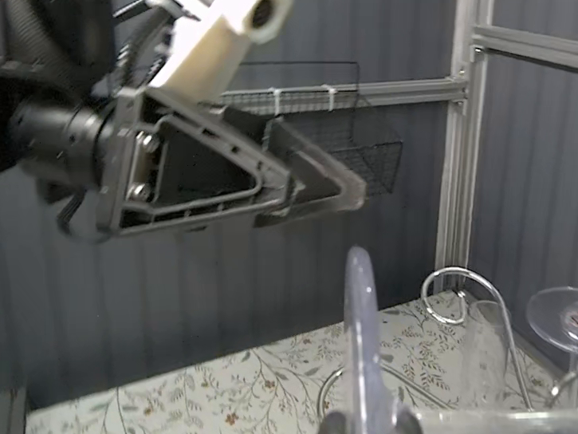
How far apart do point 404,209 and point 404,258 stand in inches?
3.82

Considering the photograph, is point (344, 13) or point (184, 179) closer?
point (184, 179)

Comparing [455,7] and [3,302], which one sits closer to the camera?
[3,302]

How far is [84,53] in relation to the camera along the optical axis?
321 millimetres

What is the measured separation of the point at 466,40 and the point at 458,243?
37.6cm

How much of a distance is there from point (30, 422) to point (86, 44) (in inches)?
24.94

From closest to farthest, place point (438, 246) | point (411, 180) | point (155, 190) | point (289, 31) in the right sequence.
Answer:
point (155, 190) → point (289, 31) → point (411, 180) → point (438, 246)

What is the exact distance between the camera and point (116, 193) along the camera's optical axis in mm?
255

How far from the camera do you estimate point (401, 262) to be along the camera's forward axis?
103.8cm

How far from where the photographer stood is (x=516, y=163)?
0.87 meters

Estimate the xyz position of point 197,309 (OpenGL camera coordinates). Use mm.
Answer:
(-139, -132, -921)

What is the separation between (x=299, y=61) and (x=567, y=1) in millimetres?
412

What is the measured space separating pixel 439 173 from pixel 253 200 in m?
0.81

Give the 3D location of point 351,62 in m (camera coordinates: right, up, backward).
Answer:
(0.101, 0.235, -0.843)

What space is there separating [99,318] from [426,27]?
0.67m

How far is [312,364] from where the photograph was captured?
2.851 feet

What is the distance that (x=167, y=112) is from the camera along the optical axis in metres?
0.25

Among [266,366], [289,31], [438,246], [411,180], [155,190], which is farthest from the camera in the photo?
[438,246]

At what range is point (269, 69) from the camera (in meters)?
0.80

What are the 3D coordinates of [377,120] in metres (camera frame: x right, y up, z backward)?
(0.153, 0.155, -0.898)

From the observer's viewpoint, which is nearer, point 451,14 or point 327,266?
point 451,14

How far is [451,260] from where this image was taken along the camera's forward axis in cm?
106.3

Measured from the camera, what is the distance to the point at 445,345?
89.0 centimetres
